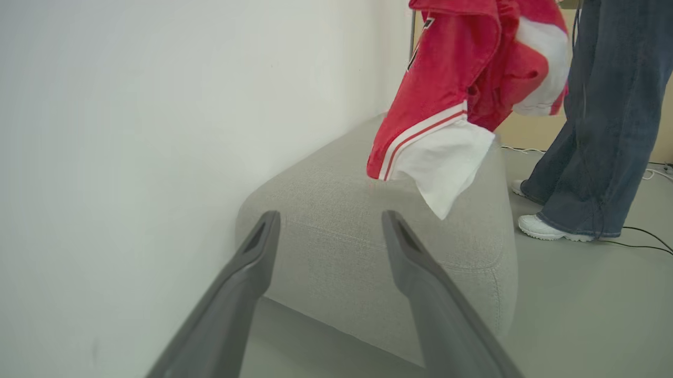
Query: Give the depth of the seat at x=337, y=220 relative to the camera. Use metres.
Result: Maybe 0.450 m.
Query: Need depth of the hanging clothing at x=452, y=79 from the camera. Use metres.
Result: Estimated at 0.266 m.
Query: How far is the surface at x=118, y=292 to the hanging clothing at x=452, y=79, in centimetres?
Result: My estimate is 59.6 cm.
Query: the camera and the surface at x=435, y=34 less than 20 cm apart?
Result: no
